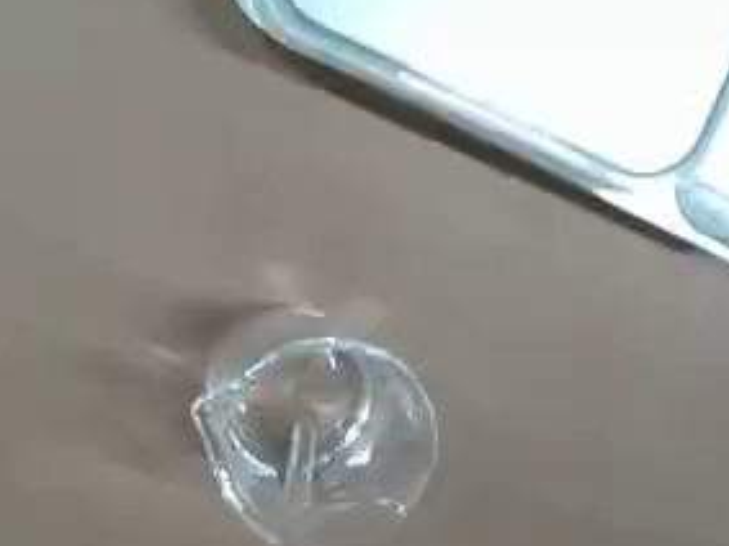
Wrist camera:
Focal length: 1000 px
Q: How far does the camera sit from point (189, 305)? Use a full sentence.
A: The distance between the lens and point (189, 305) is 12.4 inches.
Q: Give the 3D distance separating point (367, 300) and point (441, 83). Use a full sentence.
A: The segment joining point (367, 300) and point (441, 83) has a length of 3.0 inches.
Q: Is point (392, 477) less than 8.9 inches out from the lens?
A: No.
